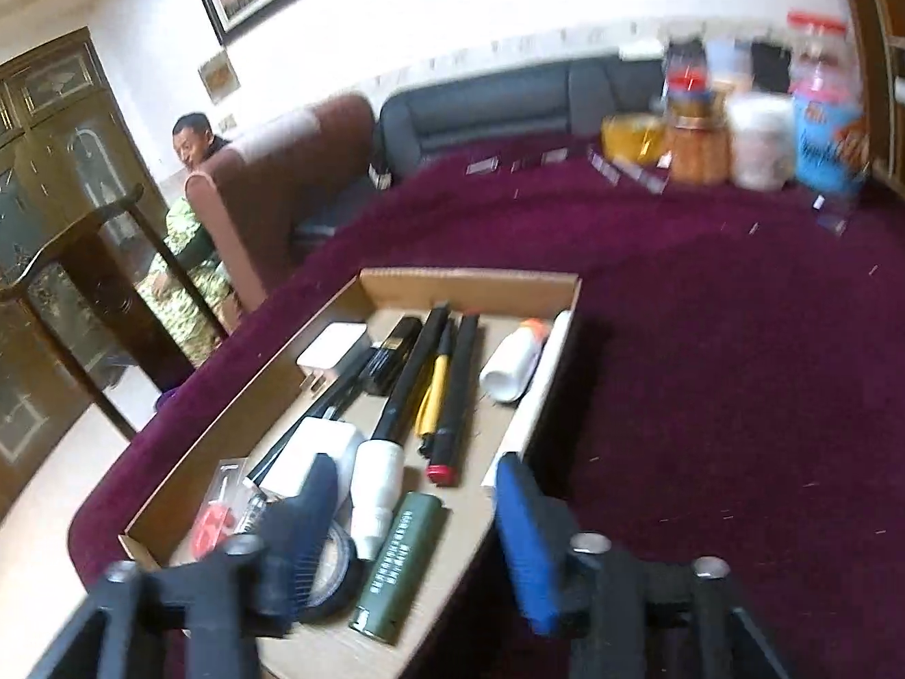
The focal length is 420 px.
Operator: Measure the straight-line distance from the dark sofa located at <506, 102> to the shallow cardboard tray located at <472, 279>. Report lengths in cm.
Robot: 136.9cm or so.
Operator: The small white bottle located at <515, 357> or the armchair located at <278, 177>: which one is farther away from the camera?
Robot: I think the armchair.
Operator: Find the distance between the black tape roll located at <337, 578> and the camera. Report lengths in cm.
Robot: That's 18.0cm.
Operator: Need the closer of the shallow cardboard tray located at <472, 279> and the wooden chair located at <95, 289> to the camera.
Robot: Should be the shallow cardboard tray.
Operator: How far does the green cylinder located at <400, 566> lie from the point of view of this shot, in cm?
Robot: About 17.9cm from the camera.
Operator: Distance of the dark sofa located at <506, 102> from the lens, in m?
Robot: I'd estimate 1.330m.
